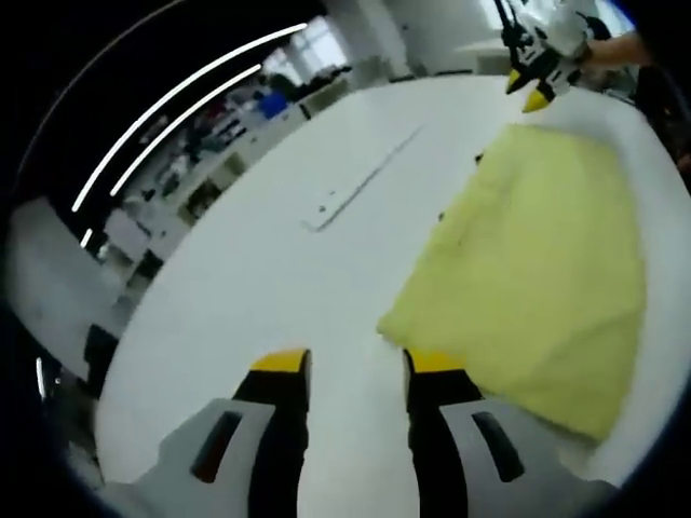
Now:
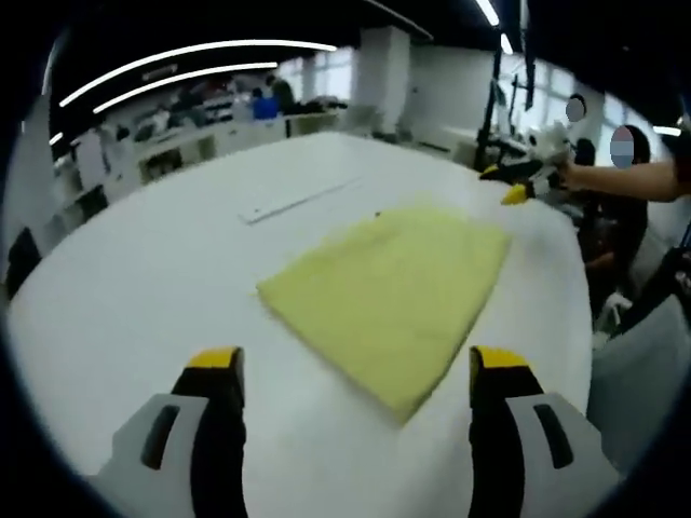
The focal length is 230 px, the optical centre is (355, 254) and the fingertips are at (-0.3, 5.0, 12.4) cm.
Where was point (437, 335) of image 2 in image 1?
[618, 317]
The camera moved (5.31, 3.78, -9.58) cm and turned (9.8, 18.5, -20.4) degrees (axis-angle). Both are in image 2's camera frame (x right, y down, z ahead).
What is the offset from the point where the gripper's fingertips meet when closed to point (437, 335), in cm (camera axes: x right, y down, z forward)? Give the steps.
Same point in image 1: (618, 317)
Lens distortion: too large to triangulate
Estimated depth ≈ 21.0 cm
Right of the camera ≈ 8.3 cm
Down from the camera ≈ 8.1 cm
Offset = (right, down, depth) - fingertips = (8.3, 8.1, 21.0) - (-0.3, 5.0, 12.4) = (8.6, 3.1, 8.6) cm
Between the fingers? no
